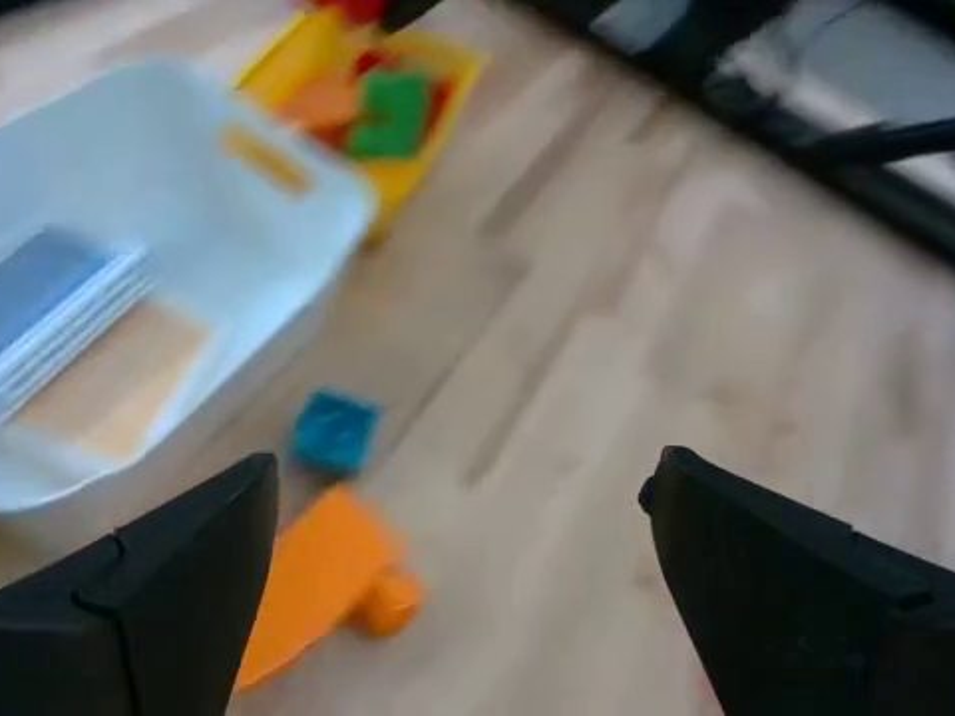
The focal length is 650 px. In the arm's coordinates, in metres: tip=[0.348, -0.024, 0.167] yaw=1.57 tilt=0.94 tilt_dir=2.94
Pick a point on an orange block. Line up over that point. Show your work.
Orange block: at (341, 579)
Where the gripper would land: (325, 635)
Error right in the image ≈ 0.005 m
Error up in the image ≈ 0.020 m
Image right, in the arm's axes = (cos(yaw), sin(yaw)) = (cos(1.57), sin(1.57)) = (0.001, 1.000)
Image up, in the arm's axes = (-sin(yaw), cos(yaw)) = (-1.000, 0.001)
Move = error right * image right + error up * image up = 0.005 * (0.001, 1.000) + 0.020 * (-1.000, 0.001) = (-0.020, 0.005) m
Target = tip + move = (0.348, -0.024) + (-0.020, 0.005) = (0.328, -0.019) m
Distance to move = sqrt((-0.020)^2 + 0.005^2) = 0.021 m
Lined up already (within 0.02 m)? 0.021 >= 0.02, so no
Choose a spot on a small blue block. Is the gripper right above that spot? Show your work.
Small blue block: at (335, 424)
Where the gripper would land: (325, 635)
Error right in the image ≈ 0.000 m
Error up in the image ≈ 0.091 m
Image right, in the arm's axes = (cos(yaw), sin(yaw)) = (cos(1.57), sin(1.57)) = (0.001, 1.000)
Image up, in the arm's axes = (-sin(yaw), cos(yaw)) = (-1.000, 0.001)
Move = error right * image right + error up * image up = 0.000 * (0.001, 1.000) + 0.091 * (-1.000, 0.001) = (-0.091, 0.000) m
Target = tip + move = (0.348, -0.024) + (-0.091, 0.000) = (0.257, -0.024) m
Distance to move = sqrt((-0.091)^2 + 0.000^2) = 0.091 m
Lined up (within 0.02 m)? 0.091 >= 0.02, so no
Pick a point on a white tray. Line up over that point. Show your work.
White tray: at (110, 166)
Where the gripper would land: (325, 635)
Error right in the image ≈ -0.123 m
Error up in the image ≈ 0.212 m
Image right, in the arm's axes = (cos(yaw), sin(yaw)) = (cos(1.57), sin(1.57)) = (0.001, 1.000)
Image up, in the arm's axes = (-sin(yaw), cos(yaw)) = (-1.000, 0.001)
Move = error right * image right + error up * image up = -0.123 * (0.001, 1.000) + 0.212 * (-1.000, 0.001) = (-0.212, -0.123) m
Target = tip + move = (0.348, -0.024) + (-0.212, -0.123) = (0.136, -0.147) m
Distance to move = sqrt((-0.212)^2 + (-0.123)^2) = 0.245 m
Lined up already (within 0.02 m)? 0.245 >= 0.02, so no
